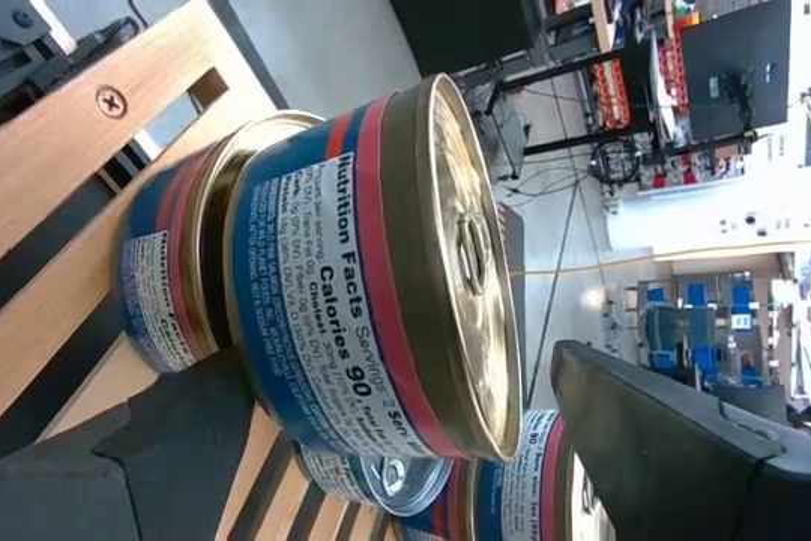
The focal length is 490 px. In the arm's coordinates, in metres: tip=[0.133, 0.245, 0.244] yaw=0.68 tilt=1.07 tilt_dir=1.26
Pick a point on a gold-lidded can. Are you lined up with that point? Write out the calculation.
Gold-lidded can: at (374, 278)
Spot straight below the gripper: (189, 357)
Offset right in the image ~ -0.028 m (measured parallel to the ground, though from here the point appears right of the landing spot)
Offset up in the image ~ 0.015 m
Image right, in the arm's axes = (cos(yaw), sin(yaw)) = (cos(0.68), sin(0.68)) = (0.778, 0.629)
Image up, in the arm's axes = (-sin(yaw), cos(yaw)) = (-0.629, 0.778)
Move = offset right * image right + offset up * image up = -0.028 * (0.778, 0.629) + 0.015 * (-0.629, 0.778) = (-0.031, -0.006) m
Goal = tip + move = (0.133, 0.245) + (-0.031, -0.006) = (0.102, 0.239) m
Distance to move = sqrt((-0.031)**2 + (-0.006)**2) = 0.032 m
Lined up (within 0.02 m)? 0.032 >= 0.02, so no
